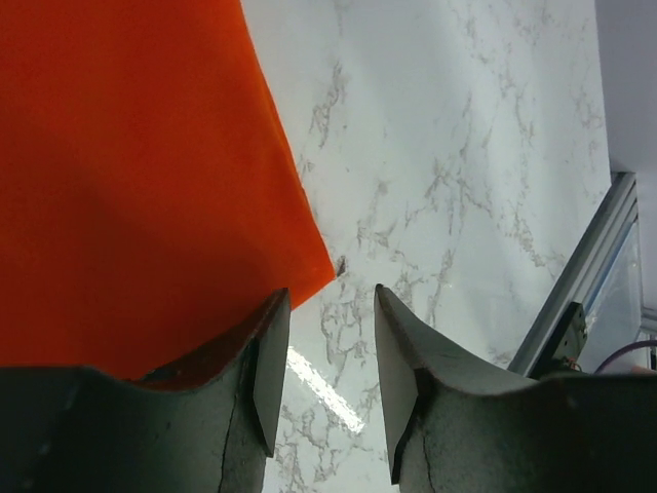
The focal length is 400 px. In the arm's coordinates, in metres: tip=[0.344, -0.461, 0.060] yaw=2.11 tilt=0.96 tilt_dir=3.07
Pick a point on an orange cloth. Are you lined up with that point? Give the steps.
Orange cloth: at (156, 216)
Spot straight below the gripper: (295, 287)
Error right in the image ≈ -0.051 m
Error up in the image ≈ 0.032 m
Image right, in the arm's axes = (cos(yaw), sin(yaw)) = (cos(2.11), sin(2.11)) = (-0.513, 0.858)
Image up, in the arm's axes = (-sin(yaw), cos(yaw)) = (-0.858, -0.513)
Move = error right * image right + error up * image up = -0.051 * (-0.513, 0.858) + 0.032 * (-0.858, -0.513) = (-0.001, -0.060) m
Target = tip + move = (0.344, -0.461) + (-0.001, -0.060) = (0.343, -0.521) m
Distance to move = sqrt((-0.001)^2 + (-0.060)^2) = 0.060 m
Lined up (within 0.02 m)? 0.060 >= 0.02, so no
